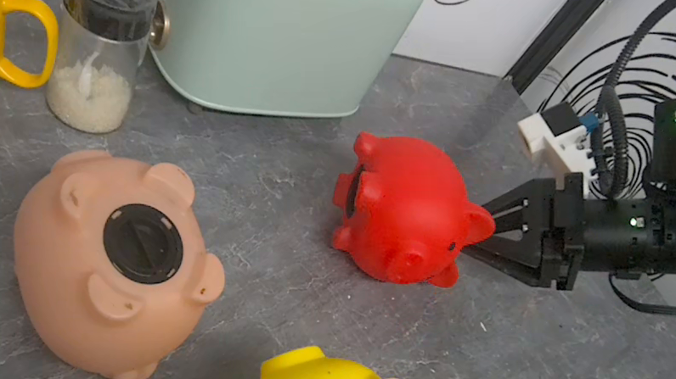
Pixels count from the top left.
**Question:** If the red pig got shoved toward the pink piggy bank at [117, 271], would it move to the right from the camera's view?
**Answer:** No

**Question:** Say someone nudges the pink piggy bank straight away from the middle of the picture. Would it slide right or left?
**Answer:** Left

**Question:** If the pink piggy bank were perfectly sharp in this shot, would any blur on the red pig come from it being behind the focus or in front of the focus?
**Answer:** Behind the focus

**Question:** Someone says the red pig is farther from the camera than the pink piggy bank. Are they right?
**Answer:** Yes

